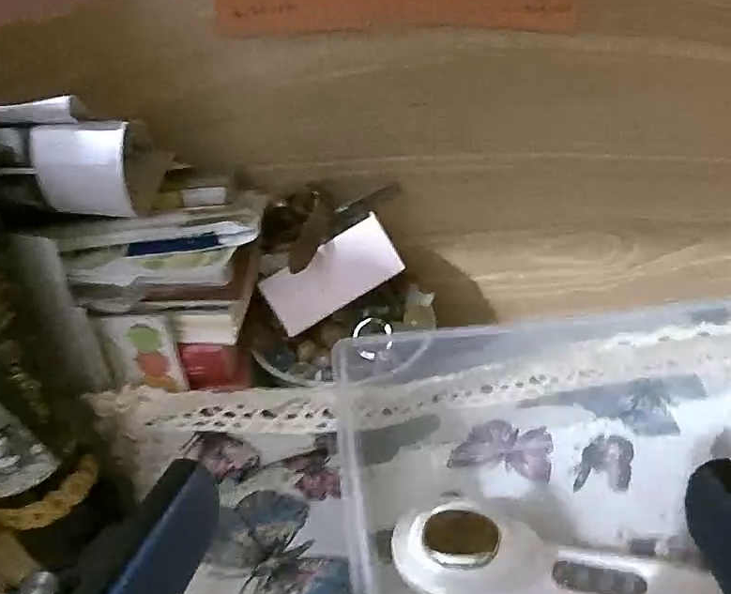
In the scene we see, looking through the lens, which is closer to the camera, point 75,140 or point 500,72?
point 75,140

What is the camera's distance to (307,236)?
0.28 m

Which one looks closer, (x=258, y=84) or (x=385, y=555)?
(x=385, y=555)

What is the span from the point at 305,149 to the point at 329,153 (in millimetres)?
15

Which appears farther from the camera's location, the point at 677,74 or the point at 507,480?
the point at 677,74

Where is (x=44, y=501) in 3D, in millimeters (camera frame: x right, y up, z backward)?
(-140, -84, -207)

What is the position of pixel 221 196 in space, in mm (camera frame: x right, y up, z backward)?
(-77, 52, -295)

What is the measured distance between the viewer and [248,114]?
12.61 inches

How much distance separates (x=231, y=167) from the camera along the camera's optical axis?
33.6cm

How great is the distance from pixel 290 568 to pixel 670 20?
0.38 m

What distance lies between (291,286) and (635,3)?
264mm

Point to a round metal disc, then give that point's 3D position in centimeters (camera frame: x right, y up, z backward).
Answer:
(462,539), at (3.5, -9.4, -20.8)

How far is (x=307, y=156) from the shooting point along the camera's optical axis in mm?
337

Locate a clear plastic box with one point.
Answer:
(360, 429)

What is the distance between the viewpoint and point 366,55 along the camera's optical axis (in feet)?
1.01

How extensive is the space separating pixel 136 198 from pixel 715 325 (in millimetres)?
329

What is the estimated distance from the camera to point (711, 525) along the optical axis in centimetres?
8.6

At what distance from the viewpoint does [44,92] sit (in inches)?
11.71

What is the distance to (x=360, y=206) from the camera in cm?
30.1
